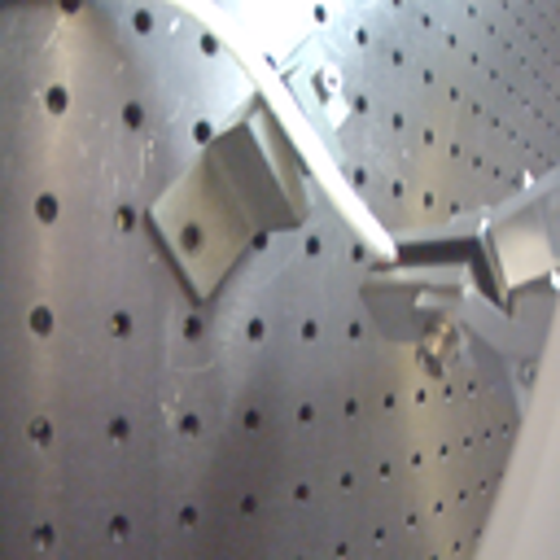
Seen from the camera, point x=10, y=457 lies at a depth of 11.3 centimeters.
The distance from the grey bracket at x=220, y=194 to point x=330, y=72 is 6.0 centimeters.
The distance from the camera to the grey bracket at x=220, y=194 comes out to 15.0 centimeters.
Of the pair point x=273, y=159 and point x=544, y=45, the one farther out is point x=544, y=45.
